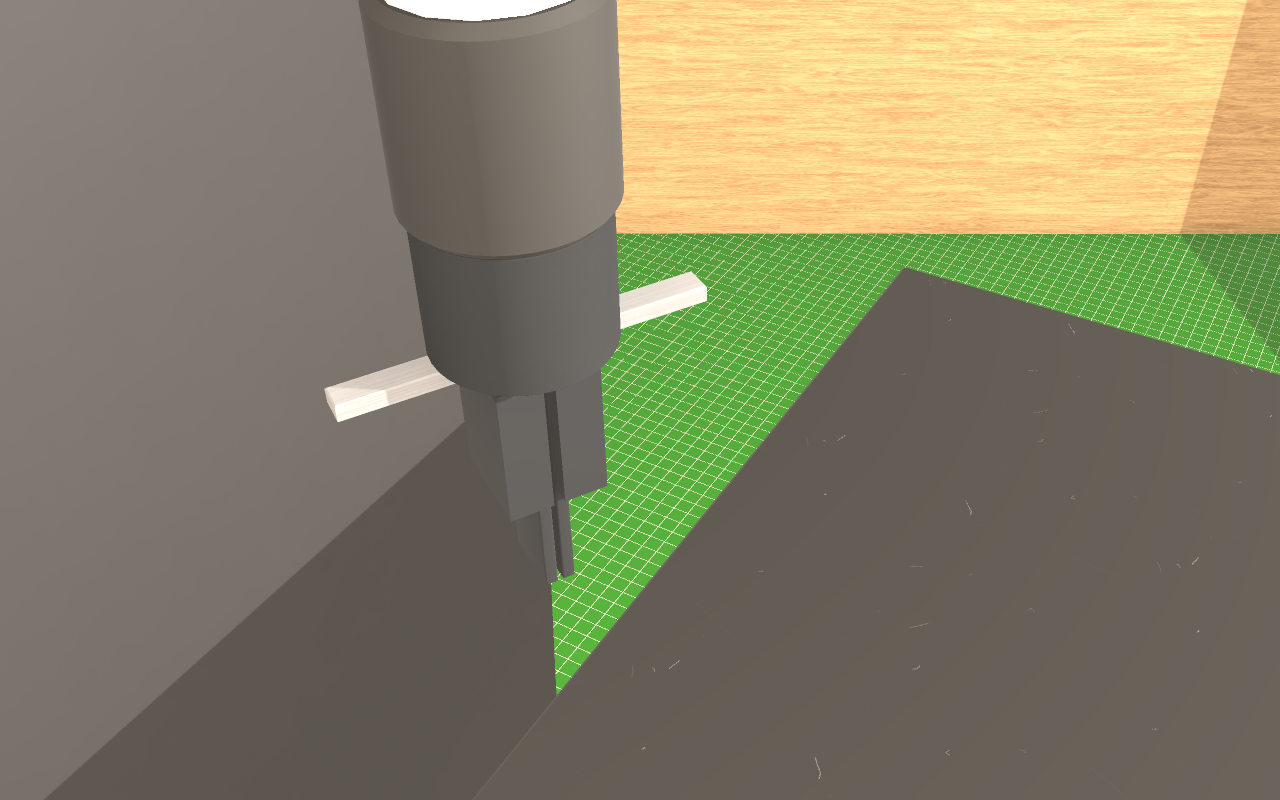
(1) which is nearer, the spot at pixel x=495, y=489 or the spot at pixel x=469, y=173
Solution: the spot at pixel x=469, y=173
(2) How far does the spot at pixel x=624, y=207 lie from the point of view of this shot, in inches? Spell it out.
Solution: one hundred three inches
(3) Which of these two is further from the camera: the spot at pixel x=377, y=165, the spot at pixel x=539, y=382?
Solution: the spot at pixel x=377, y=165
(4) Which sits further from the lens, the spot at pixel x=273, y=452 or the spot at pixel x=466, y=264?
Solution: the spot at pixel x=273, y=452
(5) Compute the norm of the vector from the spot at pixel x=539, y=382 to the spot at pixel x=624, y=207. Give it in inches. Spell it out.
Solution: ninety inches
